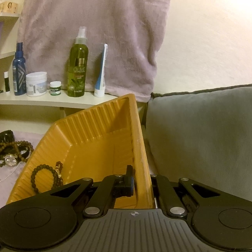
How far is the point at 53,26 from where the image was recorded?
0.282 meters

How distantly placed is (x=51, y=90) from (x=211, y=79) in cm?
51.0

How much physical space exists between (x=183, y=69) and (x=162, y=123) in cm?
23.2

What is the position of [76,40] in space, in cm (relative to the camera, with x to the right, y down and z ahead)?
(-12.4, -20.9, 29.5)

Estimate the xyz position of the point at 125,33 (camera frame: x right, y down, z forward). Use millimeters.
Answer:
(-5, -234, 311)

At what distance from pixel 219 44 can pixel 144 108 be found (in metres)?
0.355

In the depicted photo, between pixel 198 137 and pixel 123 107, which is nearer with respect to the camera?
pixel 198 137

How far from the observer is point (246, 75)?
1.368ft

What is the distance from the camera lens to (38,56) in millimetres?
319

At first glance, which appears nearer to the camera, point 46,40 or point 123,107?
point 123,107

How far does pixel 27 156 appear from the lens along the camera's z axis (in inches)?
10.60

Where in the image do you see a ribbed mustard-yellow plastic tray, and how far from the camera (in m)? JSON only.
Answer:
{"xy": [96, 136], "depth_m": 0.293}

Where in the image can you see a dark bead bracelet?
(43, 178)

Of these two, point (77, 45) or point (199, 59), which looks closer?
point (77, 45)

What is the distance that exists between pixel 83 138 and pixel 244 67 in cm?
62.9

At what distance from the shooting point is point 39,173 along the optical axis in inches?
7.47

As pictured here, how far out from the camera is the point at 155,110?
1.165ft

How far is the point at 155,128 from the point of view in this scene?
330mm

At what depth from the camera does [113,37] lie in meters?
0.319
